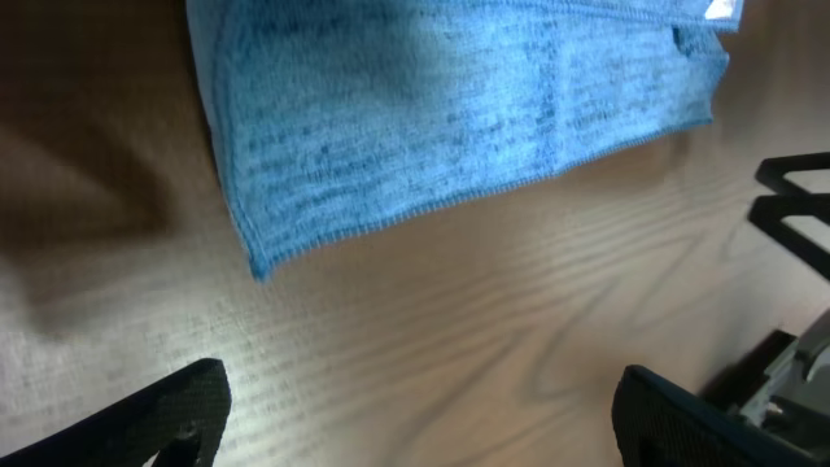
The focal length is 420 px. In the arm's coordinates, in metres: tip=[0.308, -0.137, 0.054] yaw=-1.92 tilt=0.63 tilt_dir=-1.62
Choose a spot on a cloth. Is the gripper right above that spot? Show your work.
Cloth: pixel (396, 108)
Spot straight below the gripper: (307, 286)
Offset right in the picture ≈ 0.033 m
Offset up in the picture ≈ 0.060 m
Picture right, in the arm's axes = (cos(yaw), sin(yaw)) = (cos(-1.92), sin(-1.92)) = (-0.342, -0.940)
Picture up, in the arm's axes = (-sin(yaw), cos(yaw)) = (0.940, -0.342)
Move = offset right * picture right + offset up * picture up = 0.033 * (-0.342, -0.940) + 0.060 * (0.940, -0.342) = (0.045, -0.052) m
New position = tip + move = (0.308, -0.137) + (0.045, -0.052) = (0.353, -0.189) m
Length of the move = sqrt(0.045^2 + (-0.052)^2) = 0.069 m
Lined up (within 0.02 m)? 0.069 >= 0.02, so no
